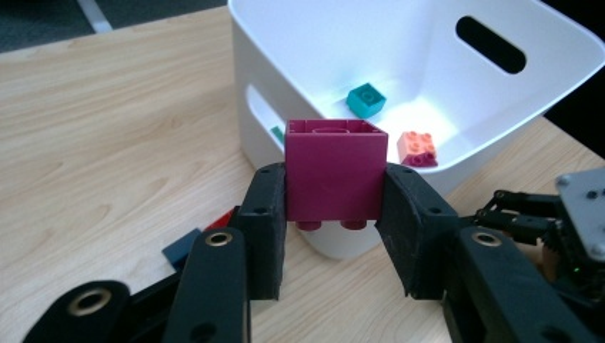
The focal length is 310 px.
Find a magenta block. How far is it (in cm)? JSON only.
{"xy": [336, 172], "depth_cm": 9.5}
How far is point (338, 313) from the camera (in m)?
0.240
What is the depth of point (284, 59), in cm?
28.1
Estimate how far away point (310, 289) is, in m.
0.247
